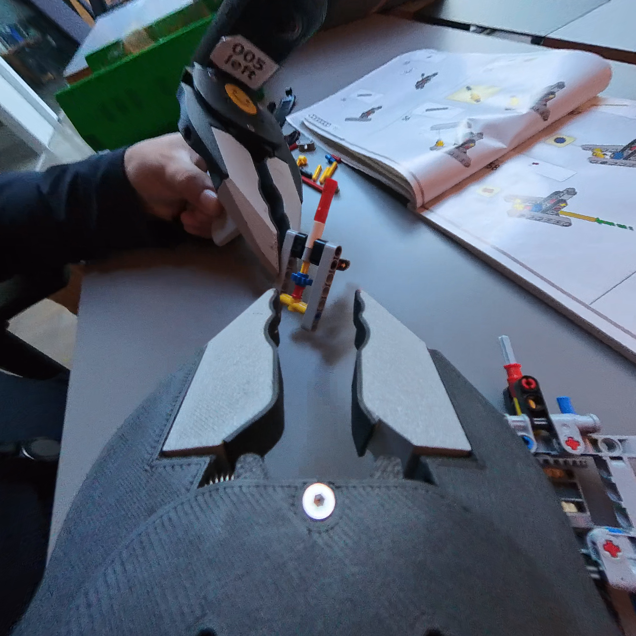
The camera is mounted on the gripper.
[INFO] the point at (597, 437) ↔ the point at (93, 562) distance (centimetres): 16.7
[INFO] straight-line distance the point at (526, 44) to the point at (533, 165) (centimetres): 23.1
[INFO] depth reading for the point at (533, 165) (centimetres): 20.9
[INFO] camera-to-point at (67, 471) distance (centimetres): 18.8
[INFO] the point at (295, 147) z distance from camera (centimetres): 32.6
